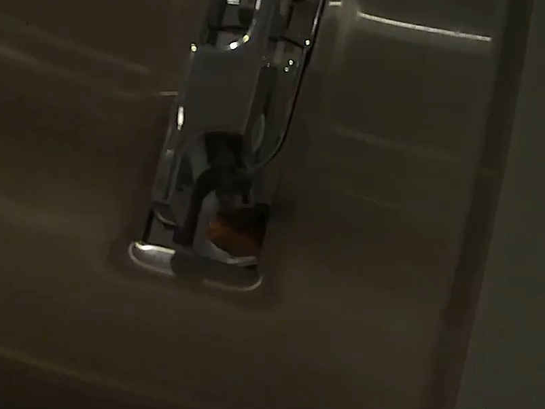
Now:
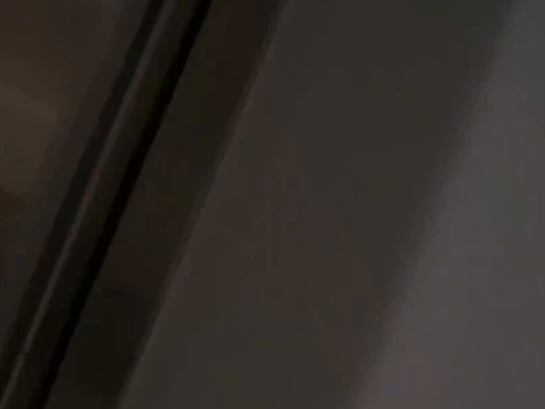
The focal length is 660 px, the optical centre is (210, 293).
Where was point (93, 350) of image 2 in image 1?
out of view
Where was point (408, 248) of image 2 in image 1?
out of view
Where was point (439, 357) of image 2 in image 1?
out of view
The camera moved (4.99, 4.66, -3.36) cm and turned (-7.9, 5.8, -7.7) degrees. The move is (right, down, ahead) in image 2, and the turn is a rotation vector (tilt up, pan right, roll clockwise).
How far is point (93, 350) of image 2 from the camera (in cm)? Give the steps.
Same point in image 1: out of view, so can't triangulate
Depth by eye ≈ 22.0 cm
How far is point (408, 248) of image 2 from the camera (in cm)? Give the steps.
Same point in image 1: out of view, so can't triangulate
Depth by eye ≈ 23.4 cm
